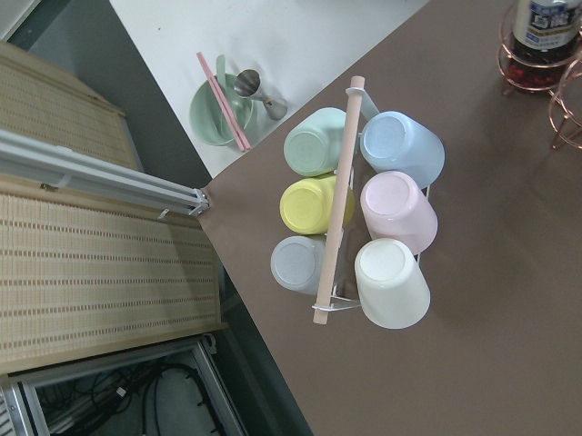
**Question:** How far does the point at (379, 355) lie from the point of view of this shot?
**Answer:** 57.1 cm

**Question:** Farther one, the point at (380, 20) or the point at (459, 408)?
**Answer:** the point at (380, 20)

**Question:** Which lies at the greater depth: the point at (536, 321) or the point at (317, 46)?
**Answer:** the point at (317, 46)

